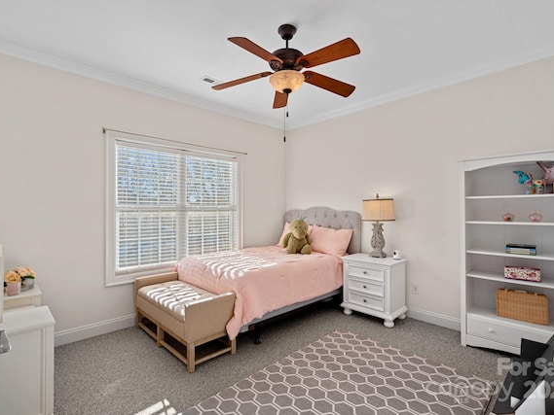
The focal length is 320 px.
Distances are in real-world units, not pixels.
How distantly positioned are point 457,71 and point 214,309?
327 centimetres

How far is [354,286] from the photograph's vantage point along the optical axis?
372cm

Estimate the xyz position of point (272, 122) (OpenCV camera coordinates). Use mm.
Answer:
(-69, -1311, 4985)

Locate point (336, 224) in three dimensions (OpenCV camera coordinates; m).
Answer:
(0.82, 0.23, 4.42)

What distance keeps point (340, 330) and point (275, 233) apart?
2.07 metres

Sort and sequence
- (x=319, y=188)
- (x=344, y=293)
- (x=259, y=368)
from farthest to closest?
(x=319, y=188)
(x=344, y=293)
(x=259, y=368)

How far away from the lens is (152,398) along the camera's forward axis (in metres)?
2.26

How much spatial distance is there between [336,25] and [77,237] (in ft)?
9.95

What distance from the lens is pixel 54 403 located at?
7.22 ft

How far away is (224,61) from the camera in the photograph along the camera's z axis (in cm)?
306

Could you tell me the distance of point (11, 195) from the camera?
286 centimetres

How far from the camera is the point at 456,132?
131 inches

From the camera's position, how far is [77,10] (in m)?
2.35

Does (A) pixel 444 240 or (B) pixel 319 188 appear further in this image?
(B) pixel 319 188

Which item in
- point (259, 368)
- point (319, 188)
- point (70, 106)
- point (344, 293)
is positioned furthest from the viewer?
point (319, 188)

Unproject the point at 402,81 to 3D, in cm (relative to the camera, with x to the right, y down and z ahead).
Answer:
(137, -137, 345)

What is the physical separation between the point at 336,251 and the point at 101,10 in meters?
3.31

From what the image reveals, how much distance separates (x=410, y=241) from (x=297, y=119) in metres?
2.46

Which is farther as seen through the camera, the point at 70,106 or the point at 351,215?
the point at 351,215

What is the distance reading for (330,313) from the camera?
3.85 metres

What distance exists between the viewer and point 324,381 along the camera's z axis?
243cm

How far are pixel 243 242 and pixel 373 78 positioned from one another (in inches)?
106

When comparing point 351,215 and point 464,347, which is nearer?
point 464,347
